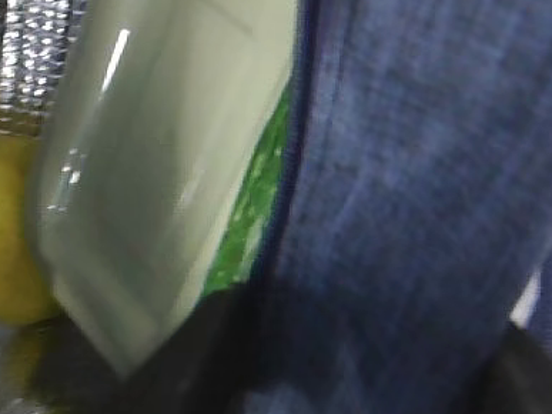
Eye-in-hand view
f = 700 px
Prompt: What's the z-distance of the spot at pixel (254, 356) from the camera?
Response: 4 inches

Prompt: Who is nearer to the camera, the spot at pixel (308, 346) or the spot at pixel (511, 401)?
Response: The spot at pixel (511, 401)

Prompt: Which is nearer in depth, the spot at pixel (203, 387) or the spot at pixel (257, 409)?
Response: The spot at pixel (203, 387)

Prompt: How far does the spot at pixel (240, 313) lie from the point of view of this shot?
Response: 4 inches

Prompt: What distance separates the spot at pixel (227, 380) from the camera?
Response: 4 inches

